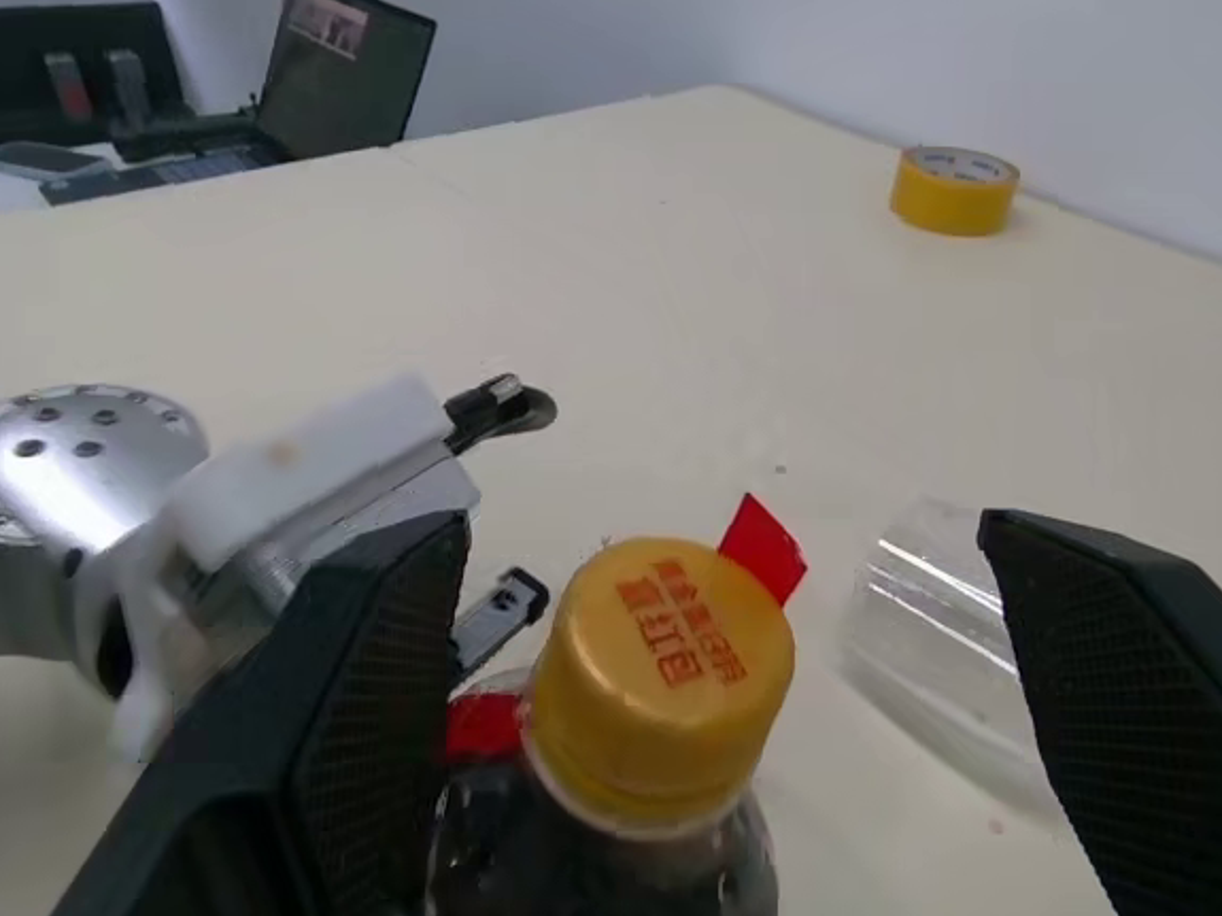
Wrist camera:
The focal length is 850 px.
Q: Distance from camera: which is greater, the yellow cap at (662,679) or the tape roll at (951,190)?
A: the tape roll
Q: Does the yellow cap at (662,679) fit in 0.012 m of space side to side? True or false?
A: false
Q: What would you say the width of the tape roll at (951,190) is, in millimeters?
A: 84 mm
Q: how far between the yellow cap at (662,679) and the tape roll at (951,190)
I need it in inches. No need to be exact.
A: 24 in
